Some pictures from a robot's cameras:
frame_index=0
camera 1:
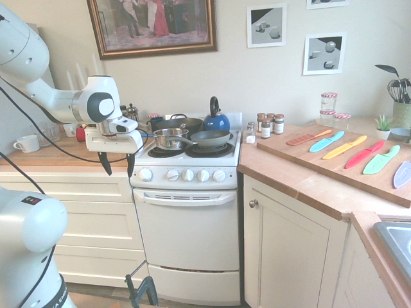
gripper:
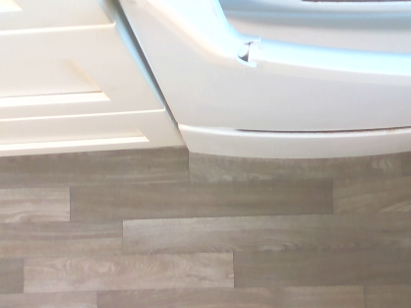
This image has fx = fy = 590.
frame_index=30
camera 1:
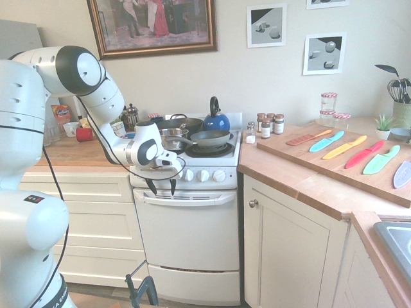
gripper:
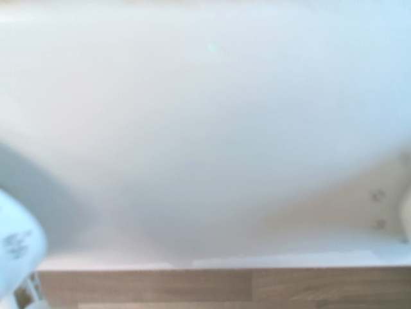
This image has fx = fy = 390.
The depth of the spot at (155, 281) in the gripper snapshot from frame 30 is 88.8 centimeters.
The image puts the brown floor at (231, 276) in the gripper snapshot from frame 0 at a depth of 108.7 centimeters.
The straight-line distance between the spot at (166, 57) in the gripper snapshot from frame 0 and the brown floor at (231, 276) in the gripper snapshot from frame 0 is 64.4 centimeters.
